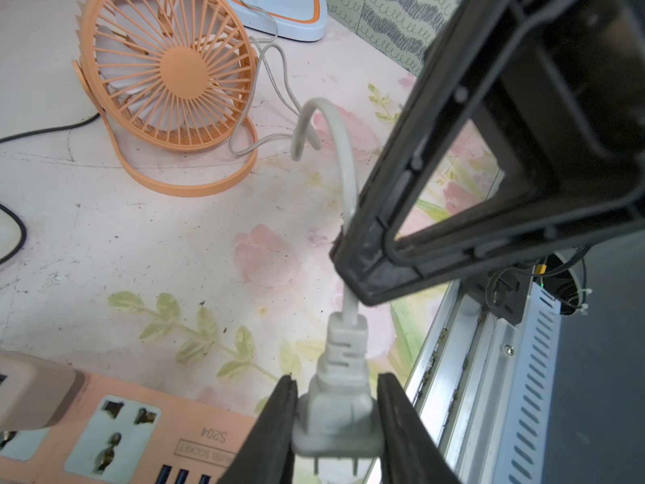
Guess how far the white two-pin plug at [338, 412] is from the lens. Measure in inches.
=> 3.2
Find the depth of pixel [502, 301]. Measure in inches.
=> 11.3
At what distance from the camera does pixel [465, 411] appear, in inches?
=> 9.3
distance from camera to pixel [196, 80], in inches?
=> 9.3
How far is pixel [181, 63] from where the picture was taken, in inches?
=> 8.8
